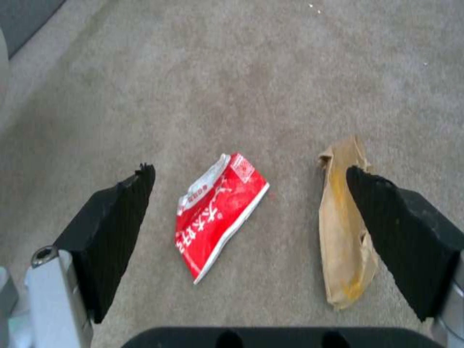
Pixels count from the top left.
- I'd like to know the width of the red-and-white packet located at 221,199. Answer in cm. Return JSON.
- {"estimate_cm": 8.4}
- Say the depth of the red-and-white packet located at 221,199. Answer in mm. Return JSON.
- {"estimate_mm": 366}
